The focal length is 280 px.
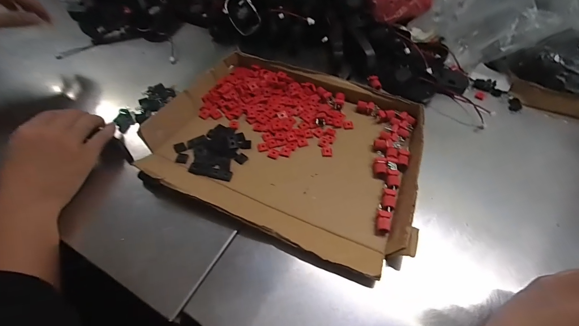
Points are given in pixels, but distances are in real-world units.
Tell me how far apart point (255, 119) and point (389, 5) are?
0.340 metres

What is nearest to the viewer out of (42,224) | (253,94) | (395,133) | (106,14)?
(42,224)

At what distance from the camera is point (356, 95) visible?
1.417 ft

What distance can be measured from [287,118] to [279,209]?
14.8 centimetres

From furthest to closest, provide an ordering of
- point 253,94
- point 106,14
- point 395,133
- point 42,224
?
point 106,14, point 253,94, point 395,133, point 42,224

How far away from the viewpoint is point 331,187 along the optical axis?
13.87 inches

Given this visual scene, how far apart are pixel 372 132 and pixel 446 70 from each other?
0.210 meters

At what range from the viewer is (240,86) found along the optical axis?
44.1 cm

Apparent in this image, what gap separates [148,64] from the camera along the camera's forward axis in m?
0.513

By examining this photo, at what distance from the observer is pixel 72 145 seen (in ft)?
1.123

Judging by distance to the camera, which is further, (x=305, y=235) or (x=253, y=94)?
(x=253, y=94)

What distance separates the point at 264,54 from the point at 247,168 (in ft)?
0.798

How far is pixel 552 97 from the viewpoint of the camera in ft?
1.457

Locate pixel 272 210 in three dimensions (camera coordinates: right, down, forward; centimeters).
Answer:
(-2.0, 5.5, 32.7)

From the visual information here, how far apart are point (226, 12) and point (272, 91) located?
8.94 inches

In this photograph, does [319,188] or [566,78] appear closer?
[319,188]

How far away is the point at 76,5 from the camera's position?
0.617 metres

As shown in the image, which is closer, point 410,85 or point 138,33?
point 410,85

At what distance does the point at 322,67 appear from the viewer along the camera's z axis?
51.6 centimetres

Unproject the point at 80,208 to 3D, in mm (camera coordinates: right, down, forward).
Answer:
(-239, 52, 325)

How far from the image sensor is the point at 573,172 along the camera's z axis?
0.417m

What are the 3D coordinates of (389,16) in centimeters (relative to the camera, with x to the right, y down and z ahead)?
(18.3, -26.9, 52.1)

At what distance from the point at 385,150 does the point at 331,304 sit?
0.725 feet
